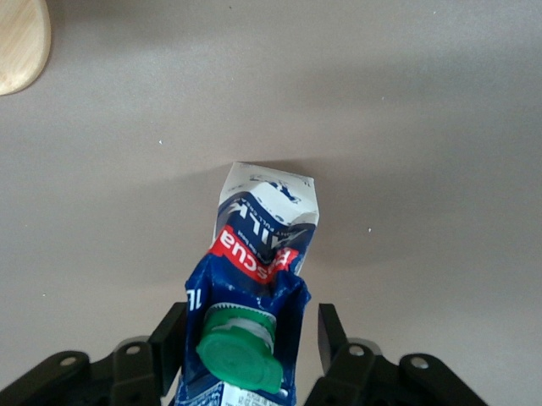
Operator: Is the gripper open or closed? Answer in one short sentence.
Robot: The gripper is open.
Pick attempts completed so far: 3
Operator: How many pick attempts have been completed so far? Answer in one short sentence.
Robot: 3 pick attempts have been completed so far.
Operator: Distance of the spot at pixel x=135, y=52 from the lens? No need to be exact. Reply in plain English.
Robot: In this image, the depth of the spot at pixel x=135, y=52 is roughly 268 millimetres.
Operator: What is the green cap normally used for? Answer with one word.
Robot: Sealing
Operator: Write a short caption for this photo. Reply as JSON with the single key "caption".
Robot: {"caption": "A blue and white milk carton with a green cap between two black gripper fingers"}
